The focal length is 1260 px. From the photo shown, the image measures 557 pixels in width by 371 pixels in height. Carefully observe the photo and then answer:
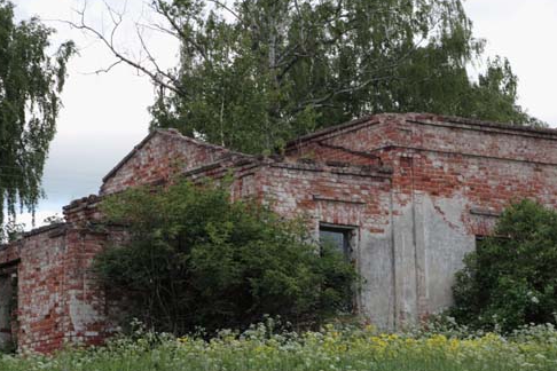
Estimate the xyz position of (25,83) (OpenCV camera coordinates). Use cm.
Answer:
(-767, -312, 3869)

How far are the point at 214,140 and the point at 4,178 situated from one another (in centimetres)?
680

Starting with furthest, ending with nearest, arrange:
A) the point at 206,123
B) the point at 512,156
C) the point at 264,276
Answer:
the point at 206,123 → the point at 512,156 → the point at 264,276

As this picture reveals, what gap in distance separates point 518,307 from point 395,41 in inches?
894

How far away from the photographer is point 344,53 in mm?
44452

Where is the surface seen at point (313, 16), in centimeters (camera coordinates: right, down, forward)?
(118, -573, 4273)

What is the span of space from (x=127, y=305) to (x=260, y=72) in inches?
631

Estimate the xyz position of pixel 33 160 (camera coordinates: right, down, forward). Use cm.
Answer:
(-748, -76, 3901)

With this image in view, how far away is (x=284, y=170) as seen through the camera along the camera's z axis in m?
23.2

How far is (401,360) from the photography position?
15853mm

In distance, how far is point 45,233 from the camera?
919 inches

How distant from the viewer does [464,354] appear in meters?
16.0

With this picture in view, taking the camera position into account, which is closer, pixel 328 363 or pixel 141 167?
pixel 328 363

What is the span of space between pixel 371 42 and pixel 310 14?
2.80 meters

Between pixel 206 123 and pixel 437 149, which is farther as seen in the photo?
pixel 206 123

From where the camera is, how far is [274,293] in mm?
21187

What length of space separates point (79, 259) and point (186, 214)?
2.15 metres

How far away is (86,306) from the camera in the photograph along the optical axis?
2243 centimetres

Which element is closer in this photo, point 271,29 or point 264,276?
point 264,276

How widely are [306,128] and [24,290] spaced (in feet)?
50.3

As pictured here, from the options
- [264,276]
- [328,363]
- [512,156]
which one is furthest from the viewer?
[512,156]

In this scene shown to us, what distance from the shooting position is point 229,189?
23.4 m

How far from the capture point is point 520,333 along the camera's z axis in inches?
825
